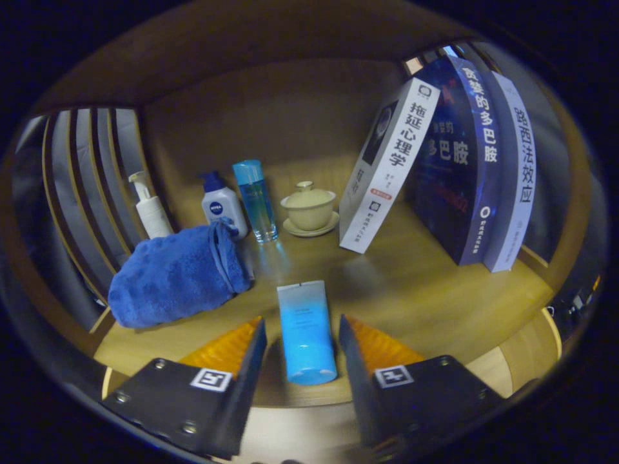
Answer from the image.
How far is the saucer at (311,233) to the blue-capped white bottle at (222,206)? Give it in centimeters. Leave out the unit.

15.0

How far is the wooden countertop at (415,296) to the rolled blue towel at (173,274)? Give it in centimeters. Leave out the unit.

22.8

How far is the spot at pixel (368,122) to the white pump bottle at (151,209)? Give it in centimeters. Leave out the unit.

40.9

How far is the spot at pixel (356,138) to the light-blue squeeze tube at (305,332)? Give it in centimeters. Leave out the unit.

35.4

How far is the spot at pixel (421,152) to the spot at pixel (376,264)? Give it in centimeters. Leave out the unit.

20.0

